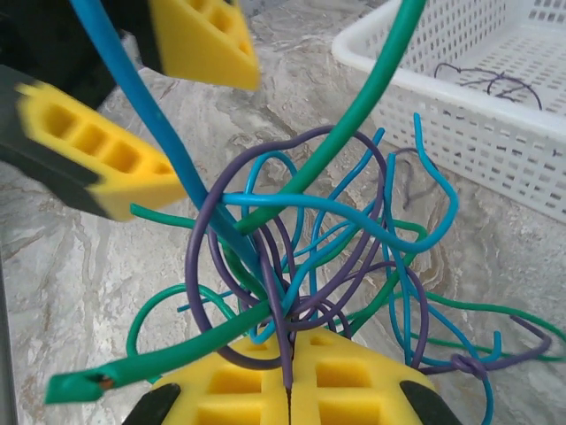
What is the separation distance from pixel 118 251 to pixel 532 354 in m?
0.333

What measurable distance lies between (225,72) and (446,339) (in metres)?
0.210

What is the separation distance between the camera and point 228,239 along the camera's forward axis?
74 mm

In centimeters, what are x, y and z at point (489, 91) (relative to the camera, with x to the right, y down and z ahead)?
(22.0, -13.0, 36.7)

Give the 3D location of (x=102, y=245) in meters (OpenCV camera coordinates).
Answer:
(-0.177, 0.032, 0.334)

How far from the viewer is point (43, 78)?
0.476ft

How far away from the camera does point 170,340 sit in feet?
0.846

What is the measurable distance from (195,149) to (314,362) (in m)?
0.371

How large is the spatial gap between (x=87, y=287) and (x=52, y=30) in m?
0.232

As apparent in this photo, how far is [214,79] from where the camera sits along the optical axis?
0.179 meters

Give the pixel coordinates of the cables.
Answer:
[301,249]

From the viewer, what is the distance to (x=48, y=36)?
0.138 m

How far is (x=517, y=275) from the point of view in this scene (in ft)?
0.792

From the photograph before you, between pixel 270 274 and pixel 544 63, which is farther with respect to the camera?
pixel 544 63

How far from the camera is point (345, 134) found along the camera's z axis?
2.57 inches

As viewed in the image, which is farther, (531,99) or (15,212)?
(15,212)

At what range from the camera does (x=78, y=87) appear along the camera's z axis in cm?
16.5

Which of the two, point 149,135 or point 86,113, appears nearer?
point 86,113
